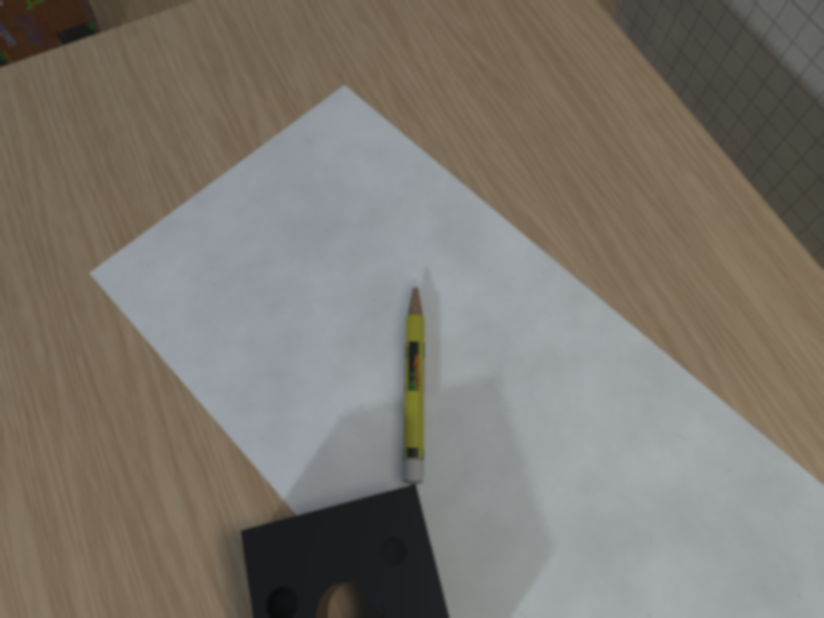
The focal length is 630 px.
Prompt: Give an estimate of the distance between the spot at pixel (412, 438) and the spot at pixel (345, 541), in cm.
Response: 8.0

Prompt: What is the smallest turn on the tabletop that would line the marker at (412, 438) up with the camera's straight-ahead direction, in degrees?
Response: 2

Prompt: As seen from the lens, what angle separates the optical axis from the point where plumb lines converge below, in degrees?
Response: 23

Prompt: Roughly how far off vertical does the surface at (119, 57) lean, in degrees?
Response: 90

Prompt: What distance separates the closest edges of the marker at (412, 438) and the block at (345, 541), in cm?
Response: 0.6

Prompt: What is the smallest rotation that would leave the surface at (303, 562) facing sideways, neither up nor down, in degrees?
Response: 90

